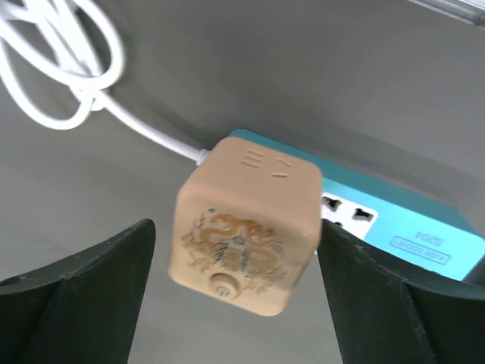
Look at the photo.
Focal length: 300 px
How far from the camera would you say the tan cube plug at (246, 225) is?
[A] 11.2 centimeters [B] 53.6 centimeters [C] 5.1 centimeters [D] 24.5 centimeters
A
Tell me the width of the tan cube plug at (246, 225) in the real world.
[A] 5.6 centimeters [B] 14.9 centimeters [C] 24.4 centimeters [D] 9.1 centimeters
A
